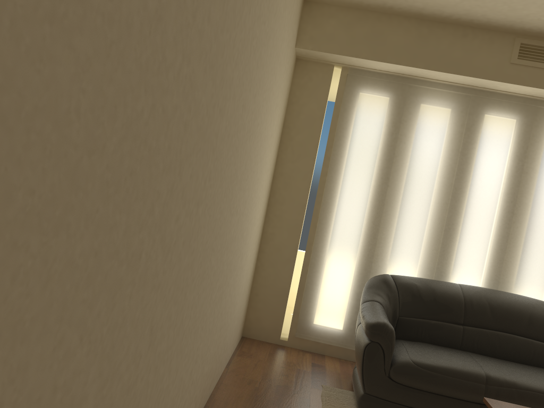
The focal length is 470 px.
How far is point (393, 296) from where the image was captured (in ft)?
12.6

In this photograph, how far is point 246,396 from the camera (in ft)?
10.3

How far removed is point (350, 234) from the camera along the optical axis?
4.24 meters

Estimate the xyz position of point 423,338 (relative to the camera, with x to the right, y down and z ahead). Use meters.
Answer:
(1.21, 1.07, 3.74)

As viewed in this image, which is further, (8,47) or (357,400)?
(357,400)

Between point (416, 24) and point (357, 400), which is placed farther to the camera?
point (416, 24)

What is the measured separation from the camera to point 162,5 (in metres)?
1.07

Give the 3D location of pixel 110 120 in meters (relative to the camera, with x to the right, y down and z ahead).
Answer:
(-0.32, -0.17, 0.93)

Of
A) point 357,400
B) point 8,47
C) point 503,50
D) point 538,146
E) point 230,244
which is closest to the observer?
point 8,47

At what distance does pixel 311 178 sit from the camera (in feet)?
14.0

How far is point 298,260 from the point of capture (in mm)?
5813

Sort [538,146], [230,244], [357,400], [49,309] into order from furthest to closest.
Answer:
1. [538,146]
2. [357,400]
3. [230,244]
4. [49,309]

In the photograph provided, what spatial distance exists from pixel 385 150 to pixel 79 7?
12.1ft

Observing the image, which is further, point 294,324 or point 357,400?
point 294,324

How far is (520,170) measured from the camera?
13.4 feet

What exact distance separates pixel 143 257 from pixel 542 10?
11.2ft

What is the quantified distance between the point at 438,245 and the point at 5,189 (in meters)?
3.98

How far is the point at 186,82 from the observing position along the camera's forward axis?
4.41 feet

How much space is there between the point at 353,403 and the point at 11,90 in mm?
3284

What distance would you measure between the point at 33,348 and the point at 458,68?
385 centimetres

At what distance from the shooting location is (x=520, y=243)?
410 centimetres

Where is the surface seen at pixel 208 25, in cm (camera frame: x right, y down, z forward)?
(-19, -55, 144)

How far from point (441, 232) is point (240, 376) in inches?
83.6
